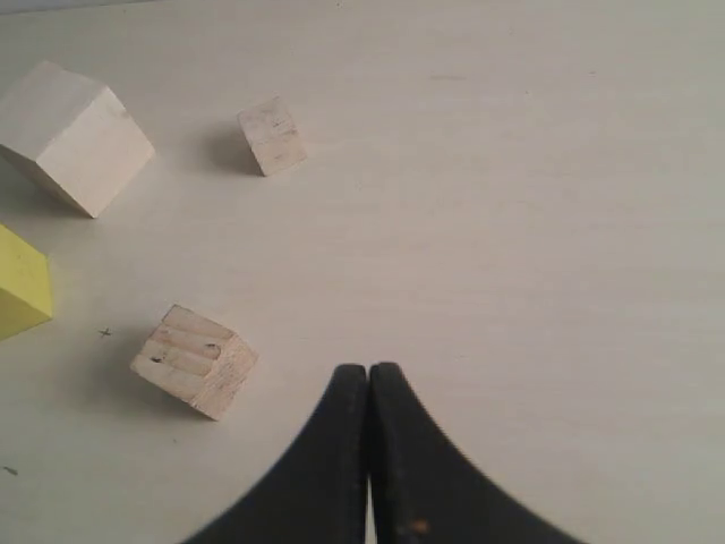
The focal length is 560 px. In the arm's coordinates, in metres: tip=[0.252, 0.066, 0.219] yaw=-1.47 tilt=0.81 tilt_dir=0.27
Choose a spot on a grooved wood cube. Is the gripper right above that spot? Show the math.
Grooved wood cube: at (195, 358)
Going straight down, the gripper lands at: (423, 478)
Gap right in the picture: about -0.135 m
Gap up in the picture: about 0.066 m
Picture right, in the arm's axes = (cos(yaw), sin(yaw)) = (cos(-1.47), sin(-1.47)) = (0.101, -0.995)
Picture up, in the arm's axes = (-sin(yaw), cos(yaw)) = (0.995, 0.101)
Move = gap right * picture right + gap up * picture up = -0.135 * (0.101, -0.995) + 0.066 * (0.995, 0.101) = (0.052, 0.141) m
Goal = tip + move = (0.252, 0.066) + (0.052, 0.141) = (0.304, 0.207) m
Length of the move = sqrt(0.052^2 + 0.141^2) = 0.150 m
Lined up (within 0.02 m)? 0.150 >= 0.02, so no
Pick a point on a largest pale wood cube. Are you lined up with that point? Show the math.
Largest pale wood cube: at (74, 135)
Going straight down, the gripper lands at: (423, 478)
Gap right in the picture: about -0.253 m
Gap up in the picture: about 0.241 m
Picture right, in the arm's axes = (cos(yaw), sin(yaw)) = (cos(-1.47), sin(-1.47)) = (0.101, -0.995)
Picture up, in the arm's axes = (-sin(yaw), cos(yaw)) = (0.995, 0.101)
Move = gap right * picture right + gap up * picture up = -0.253 * (0.101, -0.995) + 0.241 * (0.995, 0.101) = (0.214, 0.276) m
Goal = tip + move = (0.252, 0.066) + (0.214, 0.276) = (0.466, 0.342) m
Length of the move = sqrt(0.214^2 + 0.276^2) = 0.349 m
Lined up (within 0.02 m)? 0.349 >= 0.02, so no
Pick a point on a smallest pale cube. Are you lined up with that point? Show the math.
Smallest pale cube: at (273, 135)
Going straight down, the gripper lands at: (423, 478)
Gap right in the picture: about -0.106 m
Gap up in the picture: about 0.250 m
Picture right, in the arm's axes = (cos(yaw), sin(yaw)) = (cos(-1.47), sin(-1.47)) = (0.101, -0.995)
Picture up, in the arm's axes = (-sin(yaw), cos(yaw)) = (0.995, 0.101)
Move = gap right * picture right + gap up * picture up = -0.106 * (0.101, -0.995) + 0.250 * (0.995, 0.101) = (0.238, 0.131) m
Goal = tip + move = (0.252, 0.066) + (0.238, 0.131) = (0.490, 0.197) m
Length of the move = sqrt(0.238^2 + 0.131^2) = 0.272 m
Lined up (within 0.02 m)? 0.272 >= 0.02, so no
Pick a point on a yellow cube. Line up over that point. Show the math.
Yellow cube: at (20, 297)
Going straight down, the gripper lands at: (423, 478)
Gap right in the picture: about -0.280 m
Gap up in the picture: about 0.120 m
Picture right, in the arm's axes = (cos(yaw), sin(yaw)) = (cos(-1.47), sin(-1.47)) = (0.101, -0.995)
Picture up, in the arm's axes = (-sin(yaw), cos(yaw)) = (0.995, 0.101)
Move = gap right * picture right + gap up * picture up = -0.280 * (0.101, -0.995) + 0.120 * (0.995, 0.101) = (0.091, 0.291) m
Goal = tip + move = (0.252, 0.066) + (0.091, 0.291) = (0.343, 0.357) m
Length of the move = sqrt(0.091^2 + 0.291^2) = 0.305 m
Already lined up (within 0.02 m)? 0.305 >= 0.02, so no
